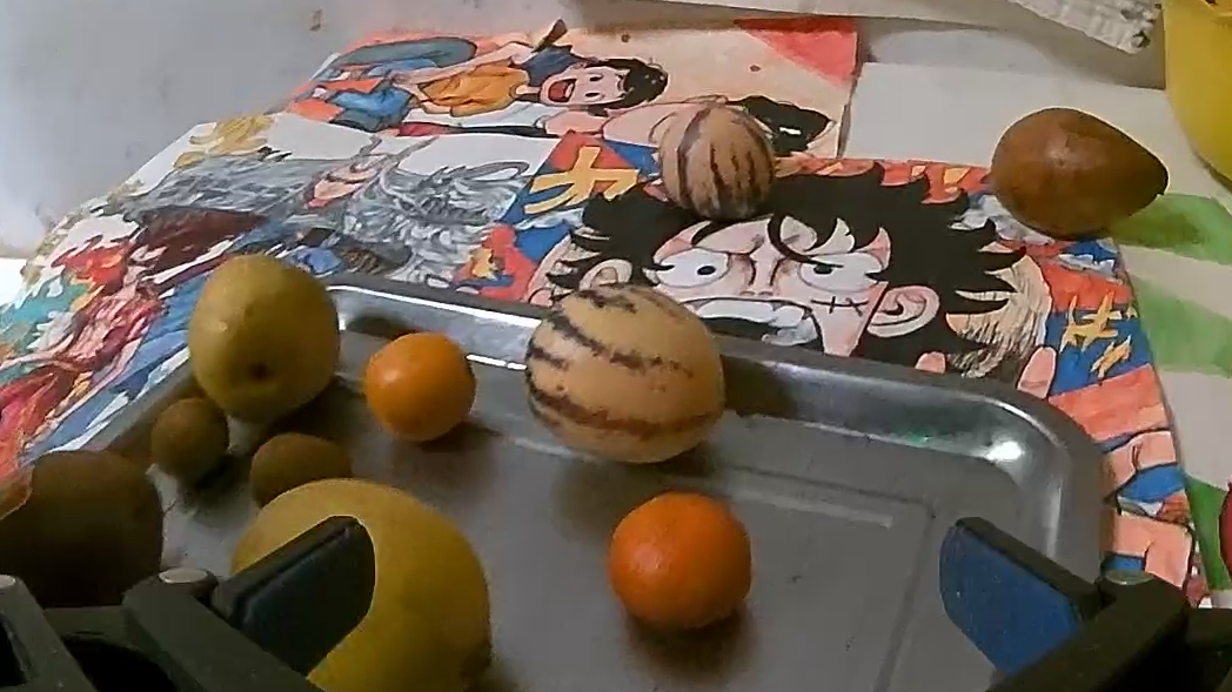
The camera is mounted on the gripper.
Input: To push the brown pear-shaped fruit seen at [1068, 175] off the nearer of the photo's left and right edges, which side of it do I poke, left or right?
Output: left
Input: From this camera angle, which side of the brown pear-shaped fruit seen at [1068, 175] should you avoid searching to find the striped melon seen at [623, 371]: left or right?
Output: right
